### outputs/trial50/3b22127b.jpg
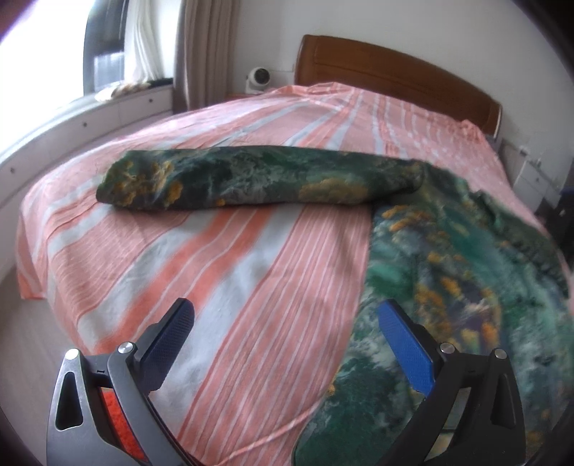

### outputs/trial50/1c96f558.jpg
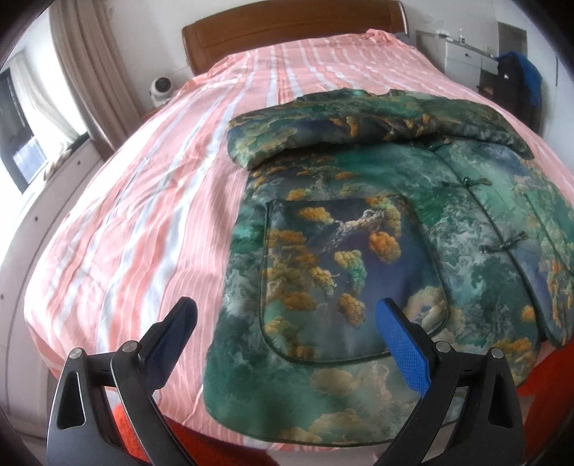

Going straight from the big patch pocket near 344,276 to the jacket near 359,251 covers 1.1 in.
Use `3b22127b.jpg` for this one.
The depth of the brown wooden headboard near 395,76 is 48.1 in.
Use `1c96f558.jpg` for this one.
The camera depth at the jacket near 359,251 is 7.1 in.
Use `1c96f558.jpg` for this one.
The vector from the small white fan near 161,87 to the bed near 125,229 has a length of 68.9 in.
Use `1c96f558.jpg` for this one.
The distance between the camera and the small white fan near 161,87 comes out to 50.8 in.
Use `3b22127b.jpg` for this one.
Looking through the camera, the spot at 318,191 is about 9.6 in away.
